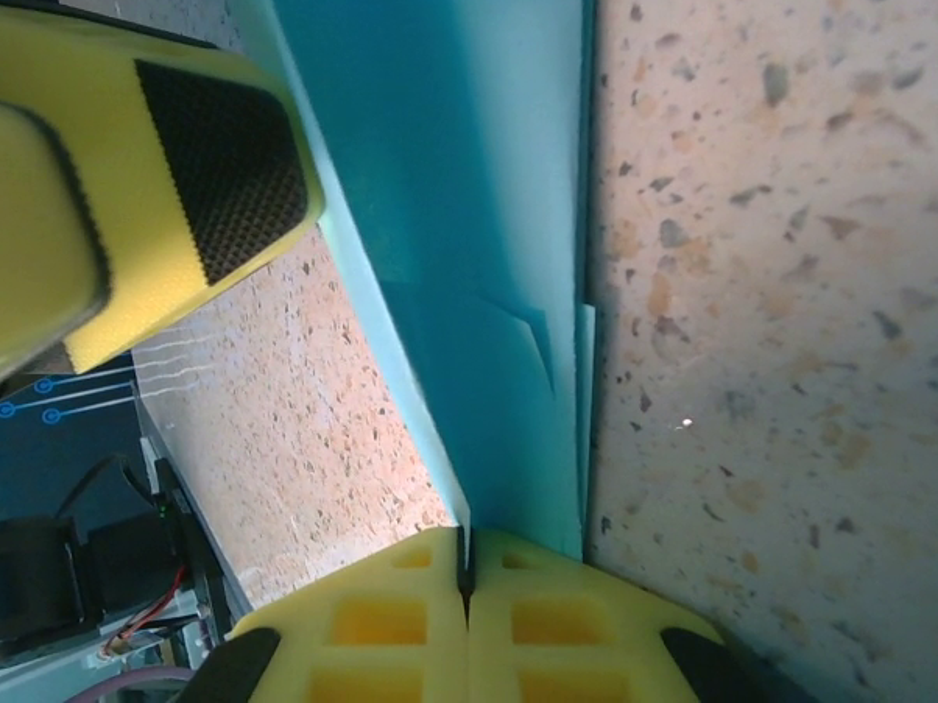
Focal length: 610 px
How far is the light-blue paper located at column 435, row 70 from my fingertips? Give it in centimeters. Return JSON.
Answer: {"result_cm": 6.9}
